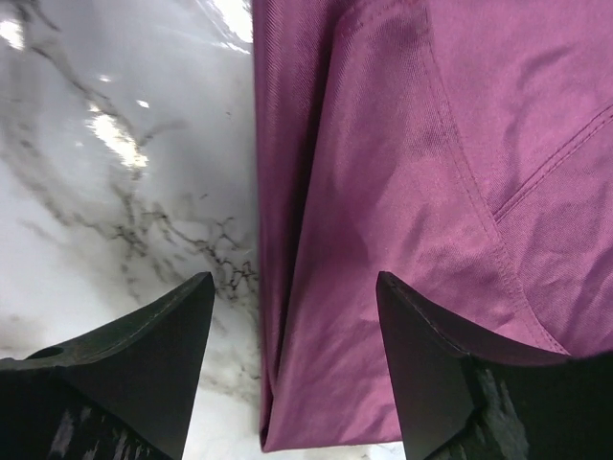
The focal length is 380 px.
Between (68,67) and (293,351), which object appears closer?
(68,67)

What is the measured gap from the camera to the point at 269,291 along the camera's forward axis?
155 mm

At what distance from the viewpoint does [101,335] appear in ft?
0.283

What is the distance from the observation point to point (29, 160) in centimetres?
12.7

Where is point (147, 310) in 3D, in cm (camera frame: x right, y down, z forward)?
(-4.5, 2.2, 10.4)

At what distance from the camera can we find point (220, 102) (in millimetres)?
131

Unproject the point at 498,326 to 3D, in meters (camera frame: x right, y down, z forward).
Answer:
(0.098, 0.049, 0.194)

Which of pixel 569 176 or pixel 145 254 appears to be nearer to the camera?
pixel 145 254

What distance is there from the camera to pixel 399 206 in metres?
0.159

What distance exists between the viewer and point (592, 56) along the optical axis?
149 millimetres

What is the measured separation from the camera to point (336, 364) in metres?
0.177

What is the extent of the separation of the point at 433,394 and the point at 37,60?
0.486 ft

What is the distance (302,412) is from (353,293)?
0.066 m

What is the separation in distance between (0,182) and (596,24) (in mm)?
227

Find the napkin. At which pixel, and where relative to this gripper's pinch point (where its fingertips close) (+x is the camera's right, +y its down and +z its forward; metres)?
[402, 172], offset (0.044, -0.044, 0.004)

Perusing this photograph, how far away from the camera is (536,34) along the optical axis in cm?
14.2

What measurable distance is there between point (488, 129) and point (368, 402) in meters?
0.141

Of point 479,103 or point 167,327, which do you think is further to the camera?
point 479,103
